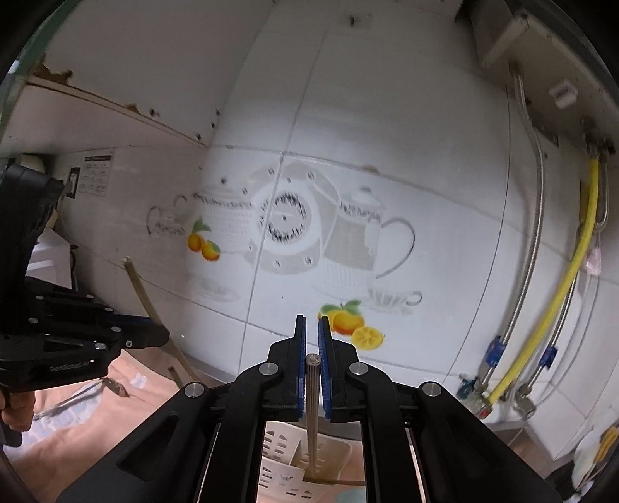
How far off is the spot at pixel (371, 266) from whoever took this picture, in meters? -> Roughly 0.302 m.
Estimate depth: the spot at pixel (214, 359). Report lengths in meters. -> Roughly 0.366 m.
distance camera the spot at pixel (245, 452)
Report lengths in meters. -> Roughly 0.043 m.
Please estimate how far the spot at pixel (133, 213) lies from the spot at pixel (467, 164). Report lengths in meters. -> Roughly 0.564 m.
